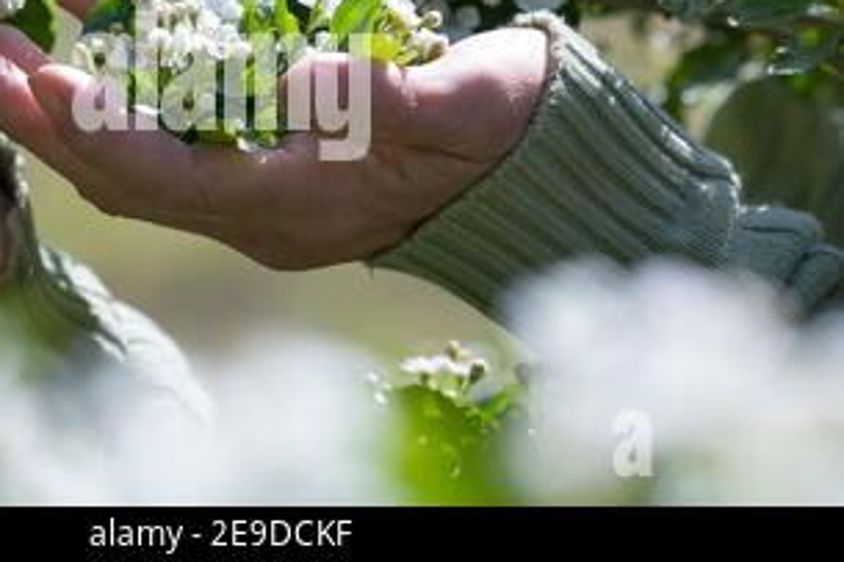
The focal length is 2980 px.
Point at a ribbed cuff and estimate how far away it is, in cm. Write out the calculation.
Pixel: (579, 189)
Edges: (377, 264), (695, 145)
Apparent size = √((695 - 377)² + (264 - 145)²) = 340 px
Real size ≈ 10.0 cm
Depth = focal length · real size / apparent size = 2980 · 10.0 / 340 = 87.6 cm
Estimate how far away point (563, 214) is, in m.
0.87
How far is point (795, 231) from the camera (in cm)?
91.0
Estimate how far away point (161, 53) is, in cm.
78.6
